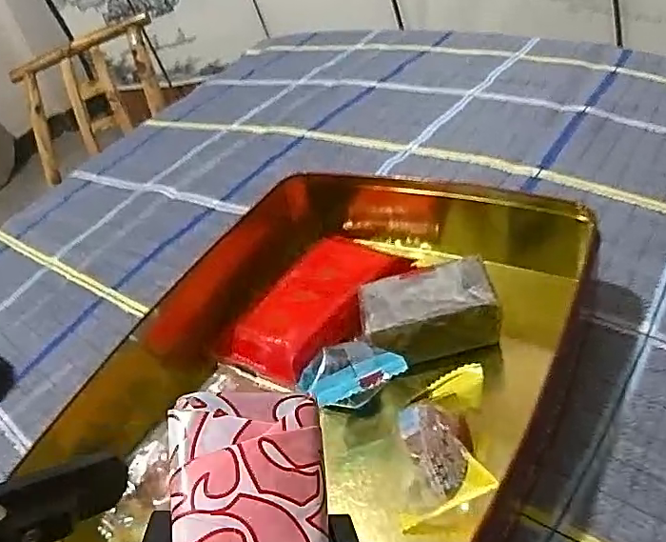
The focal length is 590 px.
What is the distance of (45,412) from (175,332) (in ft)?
0.344

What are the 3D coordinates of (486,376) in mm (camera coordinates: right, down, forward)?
(68, 44, 250)

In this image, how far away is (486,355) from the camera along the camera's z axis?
260 millimetres

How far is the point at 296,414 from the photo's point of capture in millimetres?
114

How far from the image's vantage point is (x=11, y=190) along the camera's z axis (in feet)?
8.830

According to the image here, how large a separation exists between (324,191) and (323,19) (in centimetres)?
122.6

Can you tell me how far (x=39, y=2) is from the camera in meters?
2.647

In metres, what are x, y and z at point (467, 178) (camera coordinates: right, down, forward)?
(0.090, -0.063, 0.383)

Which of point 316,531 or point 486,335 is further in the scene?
point 486,335

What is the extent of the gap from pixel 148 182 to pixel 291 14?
1130mm

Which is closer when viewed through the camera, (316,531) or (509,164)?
(316,531)

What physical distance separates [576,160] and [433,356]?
203 millimetres

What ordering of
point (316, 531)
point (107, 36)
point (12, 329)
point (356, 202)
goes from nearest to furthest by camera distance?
1. point (316, 531)
2. point (356, 202)
3. point (12, 329)
4. point (107, 36)

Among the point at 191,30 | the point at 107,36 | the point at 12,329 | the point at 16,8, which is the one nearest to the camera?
the point at 12,329

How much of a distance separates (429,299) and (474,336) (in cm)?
2.6

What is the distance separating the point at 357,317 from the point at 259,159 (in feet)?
0.776

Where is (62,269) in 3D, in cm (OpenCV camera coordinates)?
(-21.2, -0.7, 43.1)

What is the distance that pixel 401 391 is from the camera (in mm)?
254

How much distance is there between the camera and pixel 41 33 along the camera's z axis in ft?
9.030

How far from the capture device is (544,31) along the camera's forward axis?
1.053m

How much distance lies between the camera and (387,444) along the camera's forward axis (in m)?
0.235

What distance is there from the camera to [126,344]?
25.0 cm

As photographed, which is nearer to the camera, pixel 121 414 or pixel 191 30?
pixel 121 414
